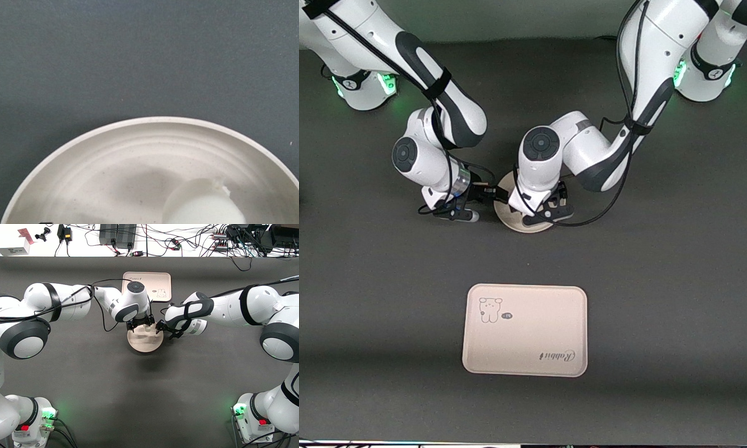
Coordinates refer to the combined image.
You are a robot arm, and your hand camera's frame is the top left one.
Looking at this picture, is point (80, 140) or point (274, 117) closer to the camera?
point (80, 140)

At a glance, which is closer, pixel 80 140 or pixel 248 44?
pixel 80 140

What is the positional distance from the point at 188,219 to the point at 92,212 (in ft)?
0.28

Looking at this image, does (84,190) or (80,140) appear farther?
(84,190)

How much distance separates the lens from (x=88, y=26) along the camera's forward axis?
0.17 meters

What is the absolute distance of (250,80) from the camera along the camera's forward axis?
0.18 meters

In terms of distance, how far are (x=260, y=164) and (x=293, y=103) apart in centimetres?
4.7

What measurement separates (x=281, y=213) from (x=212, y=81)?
97 mm

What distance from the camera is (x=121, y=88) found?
0.18m

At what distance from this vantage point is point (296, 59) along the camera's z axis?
0.17m

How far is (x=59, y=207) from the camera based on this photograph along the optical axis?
0.574 ft

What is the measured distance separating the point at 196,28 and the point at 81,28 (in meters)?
0.07

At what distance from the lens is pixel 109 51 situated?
0.17 metres

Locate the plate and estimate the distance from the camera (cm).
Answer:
[101,182], 17.7 cm

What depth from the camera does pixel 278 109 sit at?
7.00 inches

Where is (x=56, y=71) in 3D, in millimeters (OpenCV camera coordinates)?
(-58, -25, 175)

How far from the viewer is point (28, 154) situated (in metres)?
0.18

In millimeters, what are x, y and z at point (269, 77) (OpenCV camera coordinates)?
(76, -21, 176)
